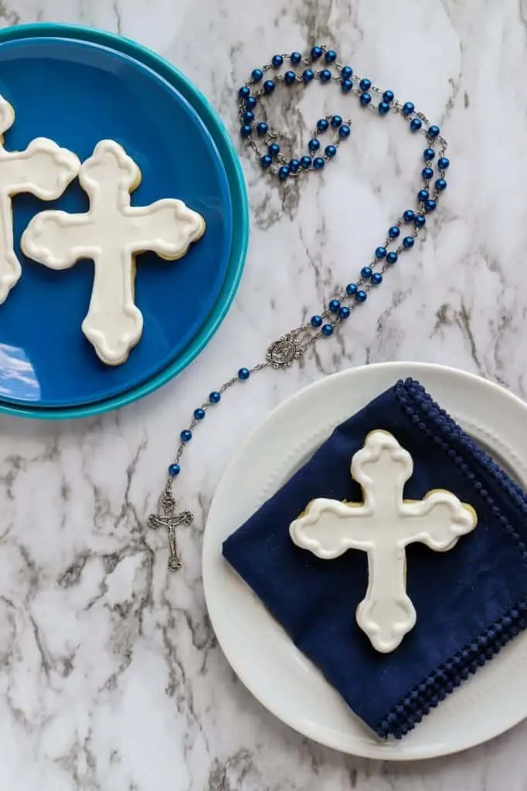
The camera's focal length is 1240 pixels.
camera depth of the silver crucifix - 25 in
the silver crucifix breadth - 1 in
